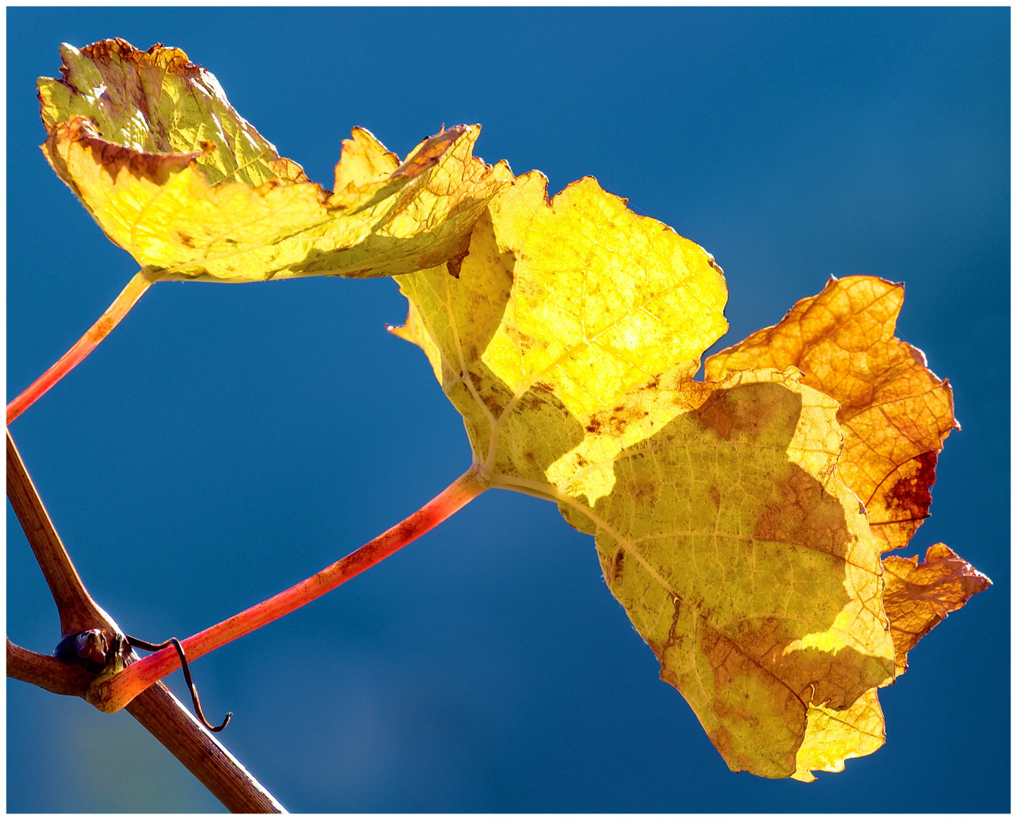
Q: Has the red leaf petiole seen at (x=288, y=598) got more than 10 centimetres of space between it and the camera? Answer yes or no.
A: yes
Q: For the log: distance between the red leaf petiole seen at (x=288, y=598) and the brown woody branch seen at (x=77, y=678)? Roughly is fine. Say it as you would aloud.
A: three centimetres
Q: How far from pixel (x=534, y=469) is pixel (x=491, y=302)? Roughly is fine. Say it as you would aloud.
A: three centimetres
